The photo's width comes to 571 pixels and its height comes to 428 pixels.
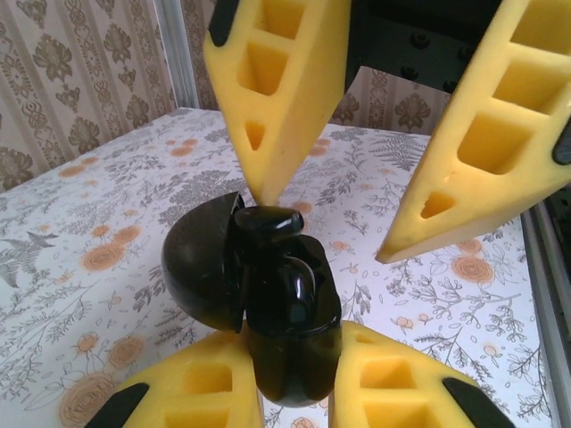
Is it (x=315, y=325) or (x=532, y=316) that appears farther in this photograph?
(x=532, y=316)

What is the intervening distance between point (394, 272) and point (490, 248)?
0.383 feet

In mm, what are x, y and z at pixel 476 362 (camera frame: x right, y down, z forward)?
(147, 116, 269)

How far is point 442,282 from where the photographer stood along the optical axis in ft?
1.115

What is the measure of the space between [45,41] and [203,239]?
0.680 m

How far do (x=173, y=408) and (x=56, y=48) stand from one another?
27.85 inches

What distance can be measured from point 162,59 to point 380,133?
0.524 metres

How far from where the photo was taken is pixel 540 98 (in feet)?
0.214

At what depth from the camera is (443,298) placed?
1.062 ft

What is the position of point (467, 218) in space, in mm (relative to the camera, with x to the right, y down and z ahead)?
(34, 1, 65)

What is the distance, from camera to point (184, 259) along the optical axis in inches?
2.64

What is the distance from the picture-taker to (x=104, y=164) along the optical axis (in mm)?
595

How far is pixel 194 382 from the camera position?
68 millimetres

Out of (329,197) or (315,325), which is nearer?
(315,325)

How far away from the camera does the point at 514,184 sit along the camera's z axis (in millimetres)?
63

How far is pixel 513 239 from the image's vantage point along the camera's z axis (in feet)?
1.270

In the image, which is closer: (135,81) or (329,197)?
(329,197)
